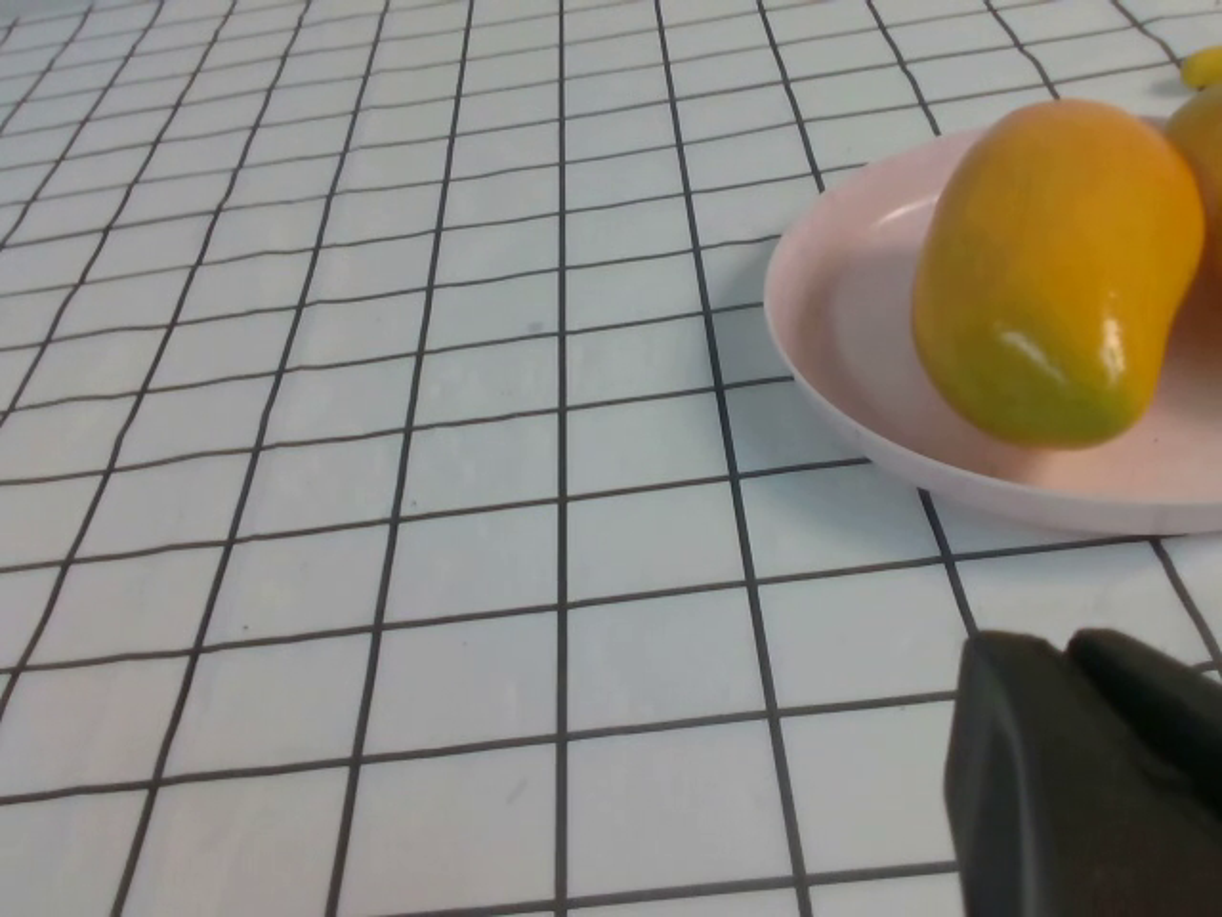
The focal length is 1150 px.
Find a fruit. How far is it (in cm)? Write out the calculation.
Pixel: (1066, 234)
Edge pixels: (930, 229), (1174, 313)
Apparent size = sqrt((1174 - 930)^2 + (313 - 229)^2) = 258 px
Real size: about 6.0 cm
Depth = focal length * real size / apparent size = 1150 * 6.0 / 258 = 26.7 cm
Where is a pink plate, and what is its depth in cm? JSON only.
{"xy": [842, 262], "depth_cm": 36.7}
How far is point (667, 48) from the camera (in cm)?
53.1
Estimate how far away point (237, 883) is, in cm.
24.6
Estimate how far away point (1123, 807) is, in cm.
8.1
